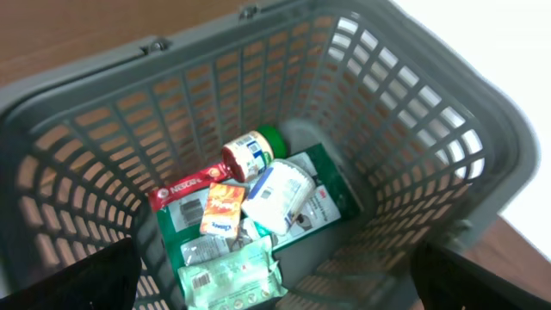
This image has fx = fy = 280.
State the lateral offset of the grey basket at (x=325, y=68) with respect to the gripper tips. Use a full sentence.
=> For the fingers to line up with the grey basket, the hand should shift 7.3 cm to the right.
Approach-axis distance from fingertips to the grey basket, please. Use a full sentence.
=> To be level with the grey basket, the gripper must still advance 36.9 cm.
